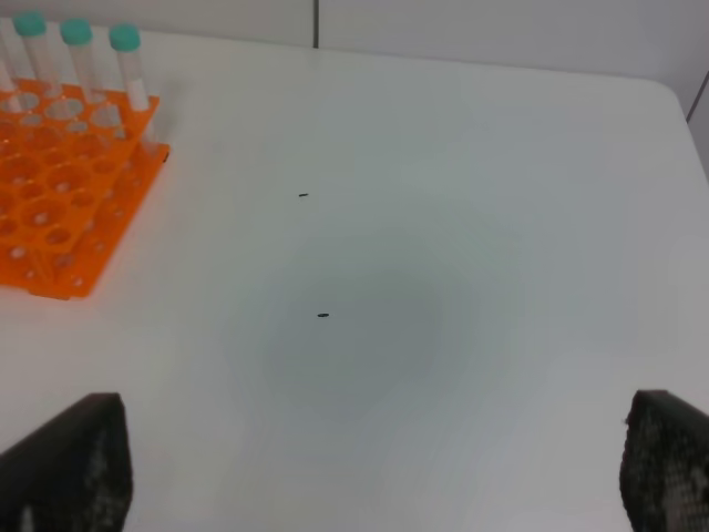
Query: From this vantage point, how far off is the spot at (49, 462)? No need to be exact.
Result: 9 centimeters
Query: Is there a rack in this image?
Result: yep
